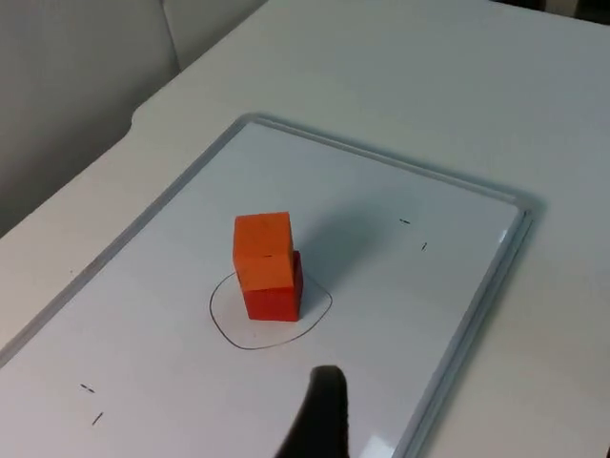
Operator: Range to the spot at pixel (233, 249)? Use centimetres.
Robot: 50.2 centimetres, roughly.
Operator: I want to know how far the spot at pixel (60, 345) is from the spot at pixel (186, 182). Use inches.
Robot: Straight line: 9.7 inches.
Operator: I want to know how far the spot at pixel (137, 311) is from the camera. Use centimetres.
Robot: 59.5 centimetres or so.
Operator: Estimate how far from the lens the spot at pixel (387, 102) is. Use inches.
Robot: 31.4 inches from the camera.
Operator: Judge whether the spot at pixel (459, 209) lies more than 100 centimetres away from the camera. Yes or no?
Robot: No.
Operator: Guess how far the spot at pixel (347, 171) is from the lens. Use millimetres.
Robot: The depth is 707 millimetres.
